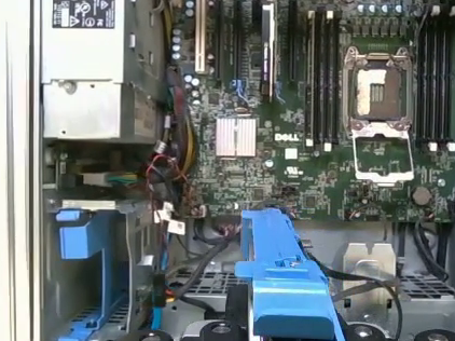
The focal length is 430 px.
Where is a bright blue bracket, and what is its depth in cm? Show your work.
Position in the image: (291, 298)
Endpoints: (253, 318), (332, 305)
Span in pixels = √((332 − 253)² + (318 − 305)²) = 80 px
Actual span ≈ 2.0 cm
Distance from the camera = focal length × actual span / span in pixels = 430 × 2.0 / 80 = 10.8 cm
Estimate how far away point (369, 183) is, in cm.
48.2
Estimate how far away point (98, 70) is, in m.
0.337
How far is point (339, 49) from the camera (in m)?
0.474
